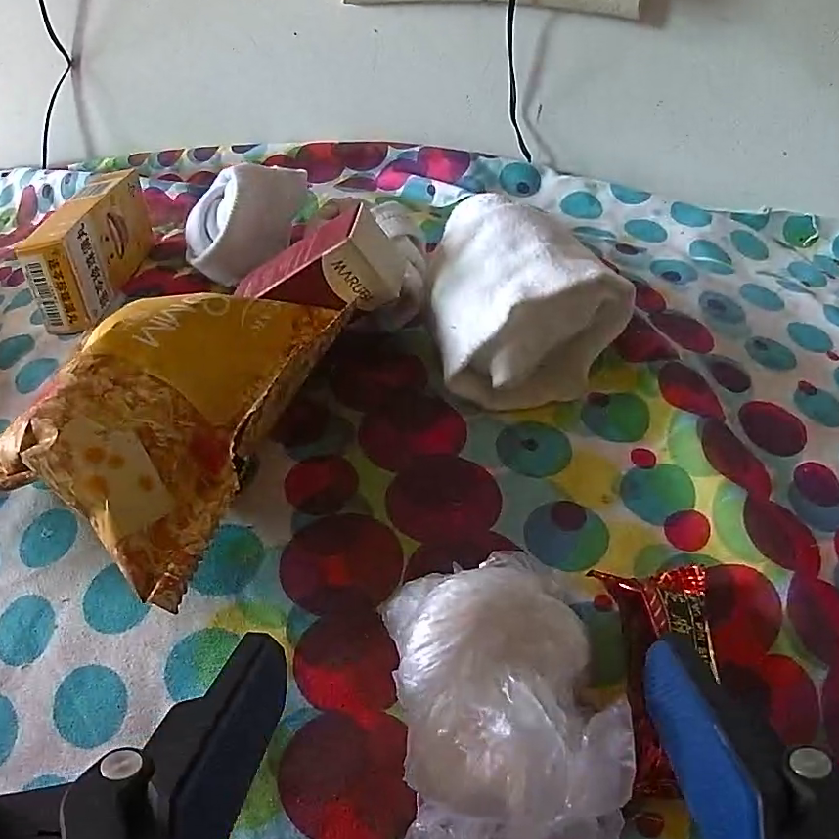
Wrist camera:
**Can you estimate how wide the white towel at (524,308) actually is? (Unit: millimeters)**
65 millimeters

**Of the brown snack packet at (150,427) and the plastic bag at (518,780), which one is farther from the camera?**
the brown snack packet

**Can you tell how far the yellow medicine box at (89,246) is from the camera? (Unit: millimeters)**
228 millimeters

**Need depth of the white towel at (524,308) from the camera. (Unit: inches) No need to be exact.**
7 inches

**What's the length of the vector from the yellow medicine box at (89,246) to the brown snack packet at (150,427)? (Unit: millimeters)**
158 millimeters

